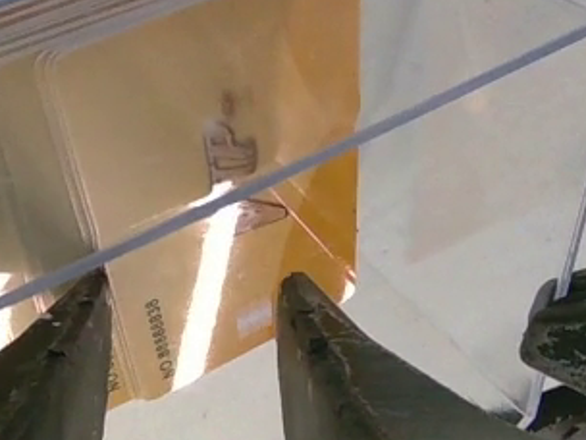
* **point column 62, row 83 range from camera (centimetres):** 12.9
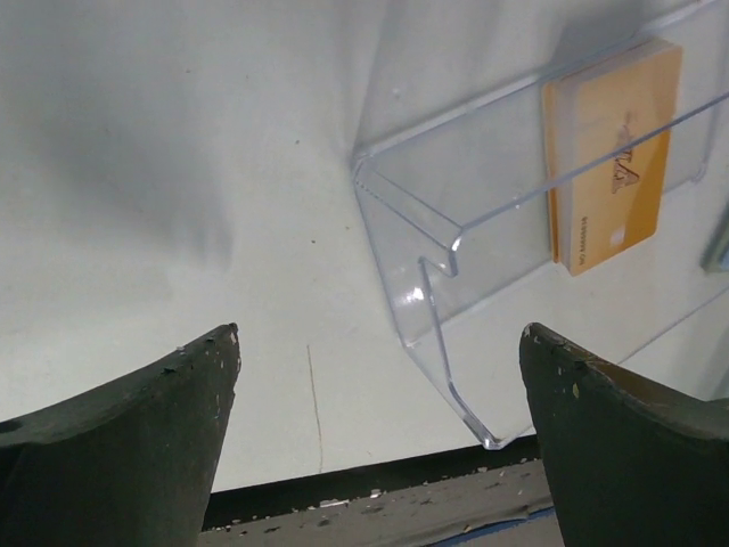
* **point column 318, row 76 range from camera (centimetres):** 14.8
